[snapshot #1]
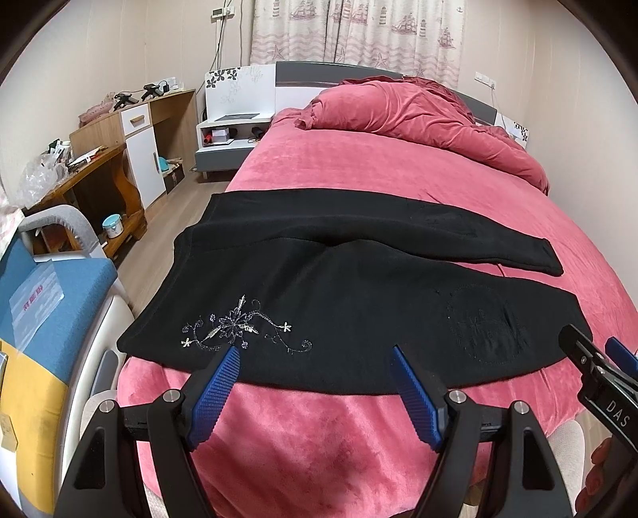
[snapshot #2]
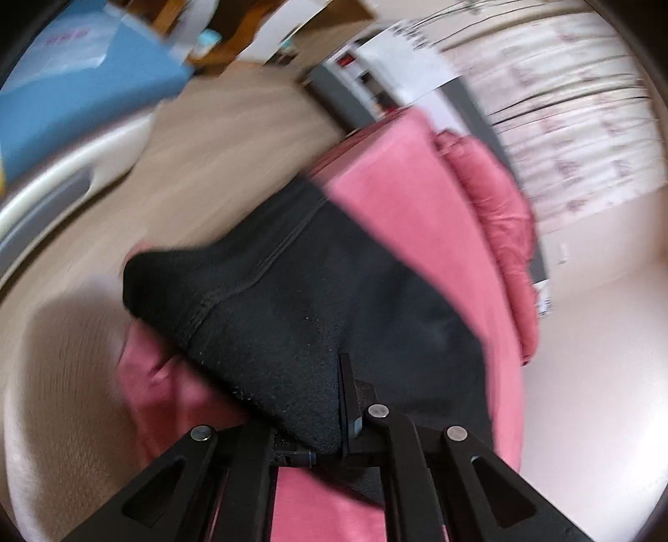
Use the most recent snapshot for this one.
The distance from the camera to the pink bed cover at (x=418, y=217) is 39.9 centimeters.
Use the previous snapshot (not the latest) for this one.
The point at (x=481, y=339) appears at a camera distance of 28.4 centimeters.
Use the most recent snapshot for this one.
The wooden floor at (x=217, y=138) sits 73.9 centimeters from the camera.
